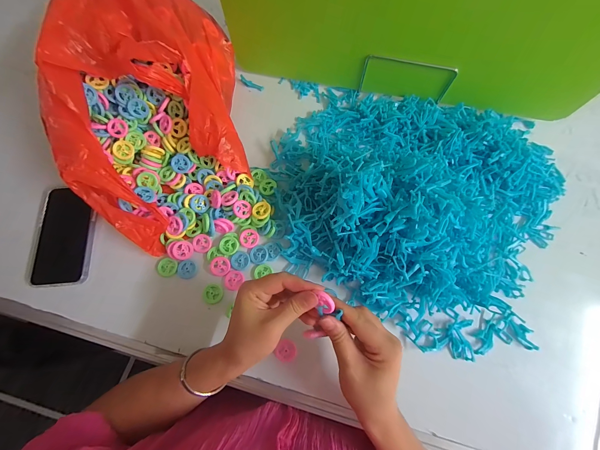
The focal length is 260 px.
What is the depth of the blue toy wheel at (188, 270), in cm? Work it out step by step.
Endpoints: (177, 269), (197, 269)
Actual size ≈ 3.1 cm
Size in the image = 197 − 177 = 20 px
Distance from the camera = focal length × actual size ÷ size in the image = 260 × 3.1 ÷ 20 = 40.3 cm
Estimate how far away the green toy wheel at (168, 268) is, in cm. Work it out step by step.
Endpoints: (156, 266), (177, 266)
Actual size ≈ 3.3 cm
Size in the image = 177 − 156 = 21 px
Distance from the camera = focal length × actual size ÷ size in the image = 260 × 3.3 ÷ 21 = 40.9 cm
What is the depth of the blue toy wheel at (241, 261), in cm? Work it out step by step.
Endpoints: (240, 251), (240, 271)
Actual size ≈ 3.1 cm
Size in the image = 271 − 251 = 20 px
Distance from the camera = focal length × actual size ÷ size in the image = 260 × 3.1 ÷ 20 = 40.3 cm
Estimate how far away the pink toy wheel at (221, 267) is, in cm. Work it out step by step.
Endpoints: (209, 266), (230, 266)
Actual size ≈ 3.3 cm
Size in the image = 230 − 209 = 21 px
Distance from the camera = focal length × actual size ÷ size in the image = 260 × 3.3 ÷ 21 = 40.9 cm
